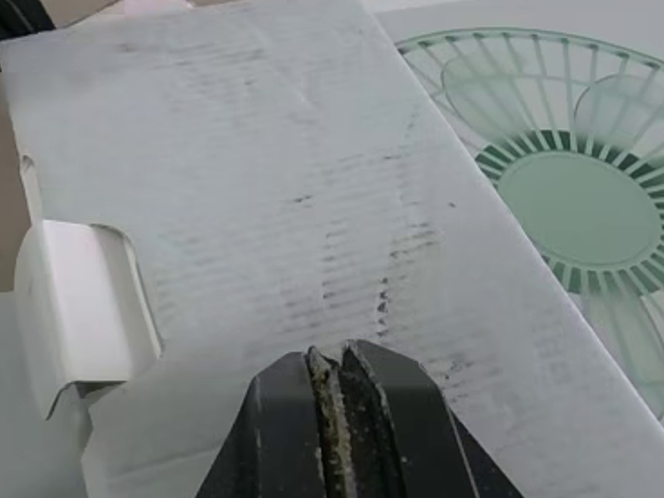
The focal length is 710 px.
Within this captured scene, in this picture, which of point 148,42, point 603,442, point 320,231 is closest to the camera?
point 603,442

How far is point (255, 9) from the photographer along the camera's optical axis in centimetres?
15.7

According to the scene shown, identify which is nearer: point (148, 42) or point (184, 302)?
point (184, 302)

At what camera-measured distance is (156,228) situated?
0.118 m

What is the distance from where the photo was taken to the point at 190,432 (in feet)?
0.310

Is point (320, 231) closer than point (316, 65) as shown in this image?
Yes

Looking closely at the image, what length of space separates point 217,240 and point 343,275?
0.072 ft

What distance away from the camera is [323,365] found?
9.6 centimetres

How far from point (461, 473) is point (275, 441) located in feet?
0.062

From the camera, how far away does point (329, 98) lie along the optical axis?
0.143m

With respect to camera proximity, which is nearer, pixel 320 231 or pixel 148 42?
pixel 320 231

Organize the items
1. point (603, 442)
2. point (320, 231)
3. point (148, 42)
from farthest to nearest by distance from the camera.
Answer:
1. point (148, 42)
2. point (320, 231)
3. point (603, 442)

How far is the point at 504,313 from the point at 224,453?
0.178 feet

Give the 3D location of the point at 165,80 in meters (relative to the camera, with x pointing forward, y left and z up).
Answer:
(0.141, 0.033, 0.033)

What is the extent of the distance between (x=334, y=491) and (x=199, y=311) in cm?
4.9

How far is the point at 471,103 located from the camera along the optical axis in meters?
0.151

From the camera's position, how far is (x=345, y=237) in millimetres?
121

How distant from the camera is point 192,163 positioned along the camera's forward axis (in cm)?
12.8

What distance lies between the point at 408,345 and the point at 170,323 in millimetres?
36

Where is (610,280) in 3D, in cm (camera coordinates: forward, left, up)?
(12.1, -4.6, -0.5)

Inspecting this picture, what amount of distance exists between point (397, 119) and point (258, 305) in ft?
0.170

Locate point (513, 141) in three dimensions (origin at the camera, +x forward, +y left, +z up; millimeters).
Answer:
(144, -35, 21)

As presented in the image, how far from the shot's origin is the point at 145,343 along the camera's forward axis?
0.338 feet
